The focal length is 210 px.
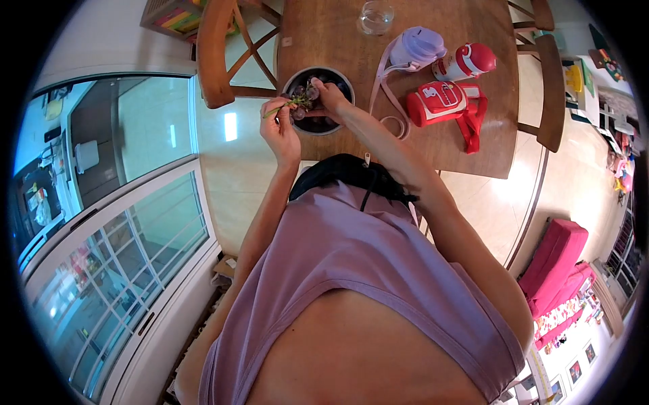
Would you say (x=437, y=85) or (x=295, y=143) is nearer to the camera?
(x=295, y=143)

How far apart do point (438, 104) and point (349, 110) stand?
9.38 inches

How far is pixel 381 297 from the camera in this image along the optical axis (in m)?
0.192

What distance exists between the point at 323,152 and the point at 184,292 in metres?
1.341

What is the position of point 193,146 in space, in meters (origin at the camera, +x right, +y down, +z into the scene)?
(-1.034, -0.438, 1.276)

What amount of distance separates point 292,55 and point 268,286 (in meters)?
0.570

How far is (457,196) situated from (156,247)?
291.2 cm

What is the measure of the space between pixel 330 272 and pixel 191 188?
1526mm

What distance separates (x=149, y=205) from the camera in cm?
111.3

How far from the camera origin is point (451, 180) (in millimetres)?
1220

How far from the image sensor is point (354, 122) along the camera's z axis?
1.180 ft

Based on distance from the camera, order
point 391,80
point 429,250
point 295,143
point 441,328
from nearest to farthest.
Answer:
point 441,328 < point 429,250 < point 295,143 < point 391,80

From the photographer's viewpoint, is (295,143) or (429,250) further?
(295,143)

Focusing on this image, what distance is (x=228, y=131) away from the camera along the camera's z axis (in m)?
2.911

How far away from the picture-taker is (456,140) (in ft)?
1.721

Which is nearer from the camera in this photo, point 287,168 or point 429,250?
point 429,250

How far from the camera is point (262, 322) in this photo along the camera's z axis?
176 mm

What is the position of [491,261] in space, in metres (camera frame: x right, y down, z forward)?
(0.179, 0.064, 0.177)

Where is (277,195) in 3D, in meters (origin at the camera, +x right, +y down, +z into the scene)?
(-0.094, -0.016, 0.353)

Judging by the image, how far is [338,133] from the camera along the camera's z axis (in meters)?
0.551

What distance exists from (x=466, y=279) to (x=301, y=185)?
37.5 cm

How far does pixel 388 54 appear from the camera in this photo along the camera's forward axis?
16.35 inches

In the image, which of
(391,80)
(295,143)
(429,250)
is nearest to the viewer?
(429,250)
